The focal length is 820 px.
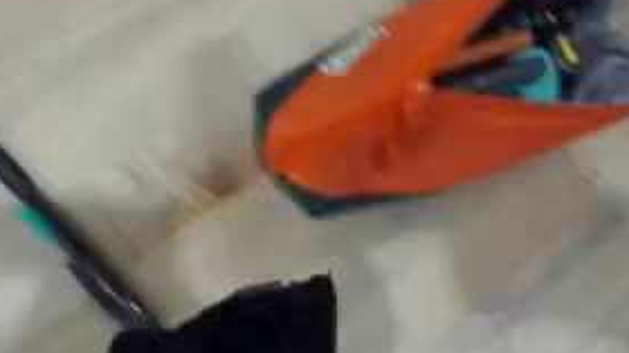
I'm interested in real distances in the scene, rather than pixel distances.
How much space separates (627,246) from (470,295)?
121mm

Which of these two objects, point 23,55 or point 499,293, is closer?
point 23,55

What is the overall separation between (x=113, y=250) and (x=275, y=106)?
115mm

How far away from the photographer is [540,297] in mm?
498

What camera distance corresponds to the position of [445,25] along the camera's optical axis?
15.41 inches

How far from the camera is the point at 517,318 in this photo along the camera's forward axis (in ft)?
1.610

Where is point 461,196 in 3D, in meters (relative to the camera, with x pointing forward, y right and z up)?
(0.490, 0.089, -0.012)

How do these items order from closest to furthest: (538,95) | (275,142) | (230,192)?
(275,142) < (230,192) < (538,95)

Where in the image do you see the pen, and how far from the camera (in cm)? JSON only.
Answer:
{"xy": [48, 225], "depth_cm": 40.6}

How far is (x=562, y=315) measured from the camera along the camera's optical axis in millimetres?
502

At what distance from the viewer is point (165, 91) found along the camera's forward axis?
0.440m

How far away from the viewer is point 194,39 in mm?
449

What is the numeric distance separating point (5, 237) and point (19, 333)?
4.8 centimetres

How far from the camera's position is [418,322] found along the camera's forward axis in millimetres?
470

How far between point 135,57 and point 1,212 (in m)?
0.105

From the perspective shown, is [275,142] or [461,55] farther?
[461,55]

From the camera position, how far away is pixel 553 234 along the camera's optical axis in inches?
19.96

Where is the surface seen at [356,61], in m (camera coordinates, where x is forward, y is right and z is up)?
(0.418, 0.021, 0.057)
